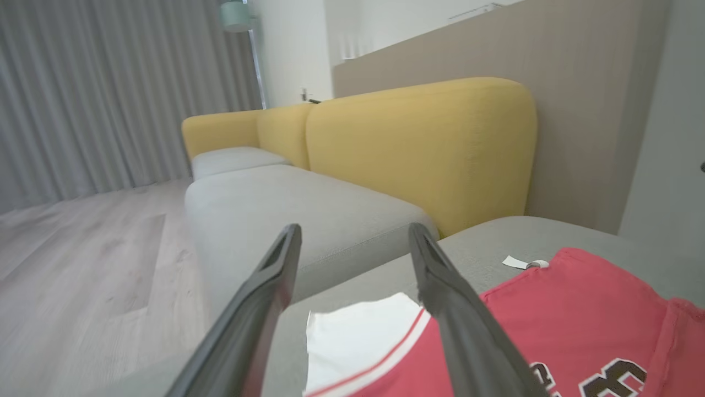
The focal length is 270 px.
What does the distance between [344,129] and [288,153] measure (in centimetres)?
79.1

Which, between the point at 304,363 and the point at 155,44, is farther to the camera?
the point at 155,44

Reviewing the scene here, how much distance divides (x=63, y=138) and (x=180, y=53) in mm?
1413

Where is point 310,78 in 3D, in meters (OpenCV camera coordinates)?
(-0.316, -0.995, 2.005)

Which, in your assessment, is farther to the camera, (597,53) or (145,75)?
(145,75)

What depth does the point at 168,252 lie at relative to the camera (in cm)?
134.5

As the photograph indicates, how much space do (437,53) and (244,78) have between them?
9.249 ft

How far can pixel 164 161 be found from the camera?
295.8 centimetres

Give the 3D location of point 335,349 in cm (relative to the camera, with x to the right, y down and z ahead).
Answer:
(-1.8, 14.9, 28.6)

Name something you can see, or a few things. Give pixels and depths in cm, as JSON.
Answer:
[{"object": "white sleeve", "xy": [358, 336], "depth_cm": 29.9}]

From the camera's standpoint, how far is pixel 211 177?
1.275 metres

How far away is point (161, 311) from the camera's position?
93.7 cm

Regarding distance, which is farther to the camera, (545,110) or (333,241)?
(545,110)

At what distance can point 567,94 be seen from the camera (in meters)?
0.714

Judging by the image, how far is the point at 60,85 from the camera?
7.728ft

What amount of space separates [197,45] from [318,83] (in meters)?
1.898

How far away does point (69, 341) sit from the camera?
2.675 ft

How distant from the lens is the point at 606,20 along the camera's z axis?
1.978 feet
